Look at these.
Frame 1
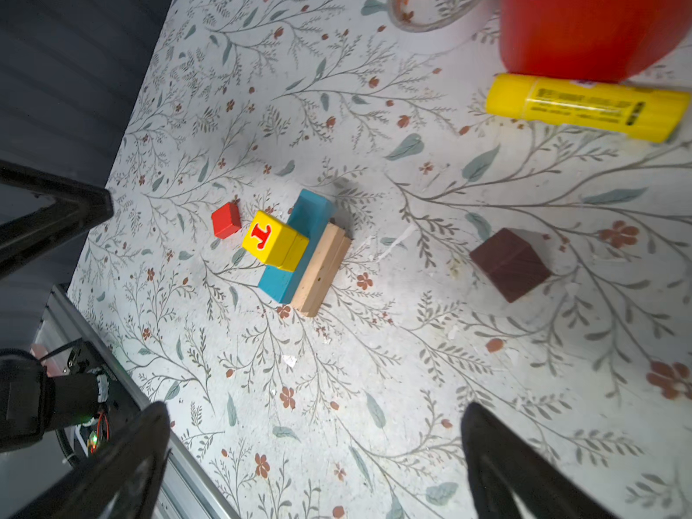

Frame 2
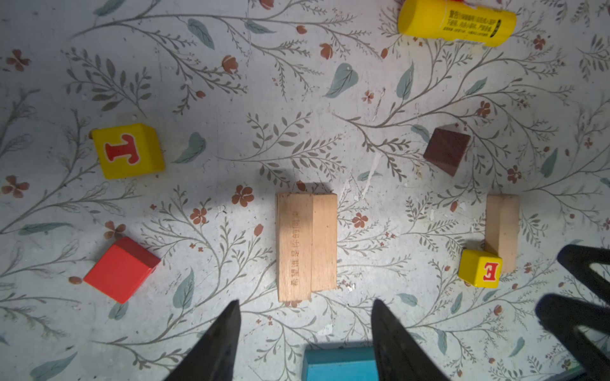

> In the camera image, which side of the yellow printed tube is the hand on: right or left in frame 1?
left
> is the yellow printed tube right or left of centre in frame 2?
right
